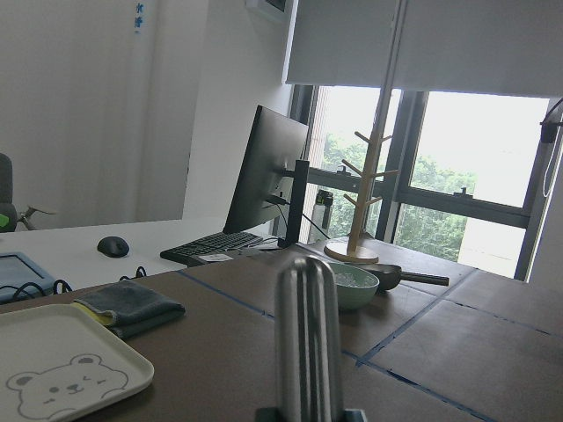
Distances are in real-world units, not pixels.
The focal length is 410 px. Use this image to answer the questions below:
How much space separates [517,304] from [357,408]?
0.655m

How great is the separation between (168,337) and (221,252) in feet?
1.847

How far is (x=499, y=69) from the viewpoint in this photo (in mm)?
2278

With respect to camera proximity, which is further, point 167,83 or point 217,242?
point 167,83

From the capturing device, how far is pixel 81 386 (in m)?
0.407

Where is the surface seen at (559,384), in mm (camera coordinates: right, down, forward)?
(392, 243, 575)

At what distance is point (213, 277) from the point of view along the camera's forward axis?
0.792 metres

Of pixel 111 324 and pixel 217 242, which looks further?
pixel 217 242

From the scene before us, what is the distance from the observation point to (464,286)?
100.2cm

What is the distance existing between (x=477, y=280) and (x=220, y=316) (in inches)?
29.85

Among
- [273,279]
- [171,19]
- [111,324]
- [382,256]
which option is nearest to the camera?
[111,324]

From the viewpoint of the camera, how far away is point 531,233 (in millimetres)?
2328

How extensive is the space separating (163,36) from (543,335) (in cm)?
243.5

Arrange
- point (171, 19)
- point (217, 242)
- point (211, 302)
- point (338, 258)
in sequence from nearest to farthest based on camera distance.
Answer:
point (211, 302), point (338, 258), point (217, 242), point (171, 19)

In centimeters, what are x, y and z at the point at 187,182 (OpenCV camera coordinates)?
(-56.3, -18.6, 245.0)

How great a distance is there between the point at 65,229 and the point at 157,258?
373mm

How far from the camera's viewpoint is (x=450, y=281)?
1.028m

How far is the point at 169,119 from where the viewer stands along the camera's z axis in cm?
247.2

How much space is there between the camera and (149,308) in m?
0.571

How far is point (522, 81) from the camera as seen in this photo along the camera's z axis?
2219mm

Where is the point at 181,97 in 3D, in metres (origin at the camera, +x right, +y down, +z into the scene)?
(-0.591, -0.686, 2.412)

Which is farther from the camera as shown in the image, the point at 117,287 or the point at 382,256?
the point at 382,256

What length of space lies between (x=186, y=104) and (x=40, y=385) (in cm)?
217.9
